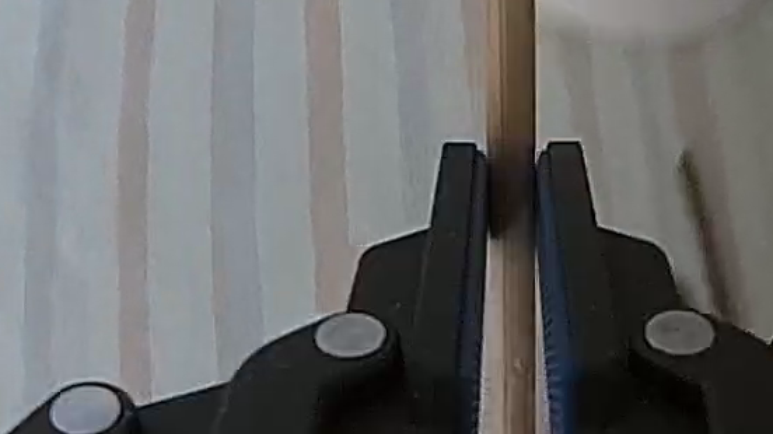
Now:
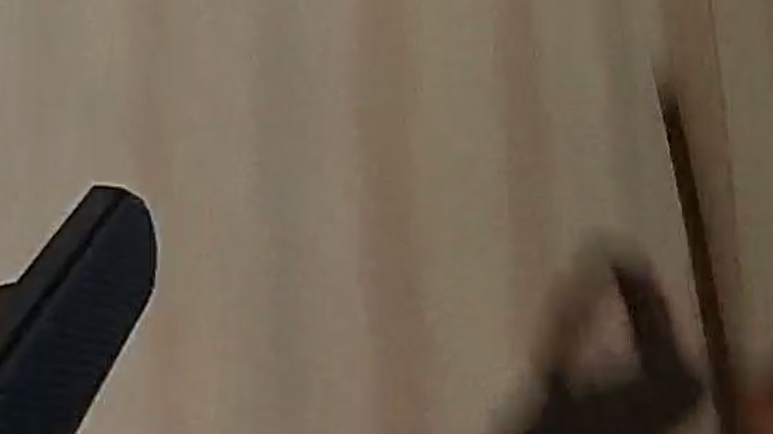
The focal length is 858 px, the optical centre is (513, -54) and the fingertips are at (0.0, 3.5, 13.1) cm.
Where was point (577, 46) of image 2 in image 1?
[627, 136]
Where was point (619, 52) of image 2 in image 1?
[652, 141]
